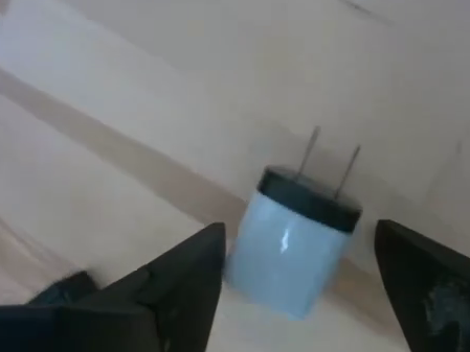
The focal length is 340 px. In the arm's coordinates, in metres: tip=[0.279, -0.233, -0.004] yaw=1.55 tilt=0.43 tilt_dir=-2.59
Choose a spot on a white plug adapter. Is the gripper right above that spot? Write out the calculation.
White plug adapter: at (294, 251)
Spot straight below the gripper: (304, 236)
Offset right in the picture ≈ 0.000 m
Offset up in the picture ≈ -0.001 m
Picture right, in the arm's axes = (cos(yaw), sin(yaw)) = (cos(1.55), sin(1.55)) = (0.021, 1.000)
Picture up, in the arm's axes = (-sin(yaw), cos(yaw)) = (-1.000, 0.021)
Move = offset right * picture right + offset up * picture up = 0.000 * (0.021, 1.000) + (-0.001) * (-1.000, 0.021) = (0.001, 0.000) m
Goal = tip + move = (0.279, -0.233) + (0.001, 0.000) = (0.280, -0.233) m
Distance to move = sqrt(0.001^2 + 0.000^2) = 0.001 m
Lined up (within 0.02 m)? 0.001 < 0.02, so yes
